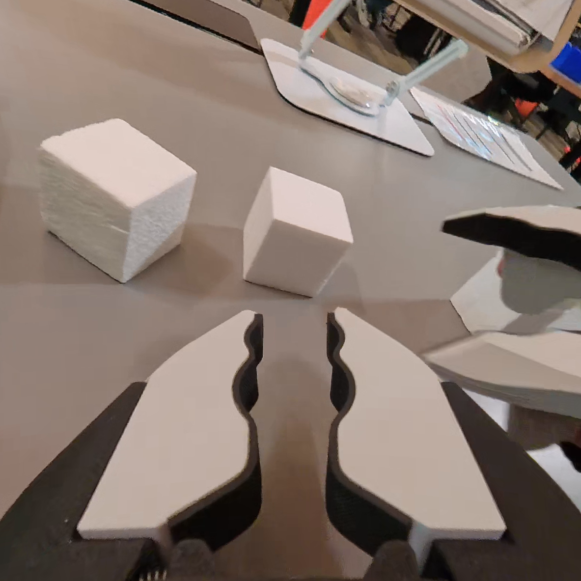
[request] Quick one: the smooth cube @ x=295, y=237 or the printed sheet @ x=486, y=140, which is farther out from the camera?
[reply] the printed sheet
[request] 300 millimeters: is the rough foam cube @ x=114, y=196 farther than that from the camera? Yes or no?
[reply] no
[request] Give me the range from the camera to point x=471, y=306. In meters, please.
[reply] 0.31 meters
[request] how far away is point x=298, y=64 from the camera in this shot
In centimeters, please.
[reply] 54 centimeters
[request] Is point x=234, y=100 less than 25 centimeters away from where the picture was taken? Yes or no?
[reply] no
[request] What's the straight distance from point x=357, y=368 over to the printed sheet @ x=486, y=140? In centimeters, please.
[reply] 75 centimeters
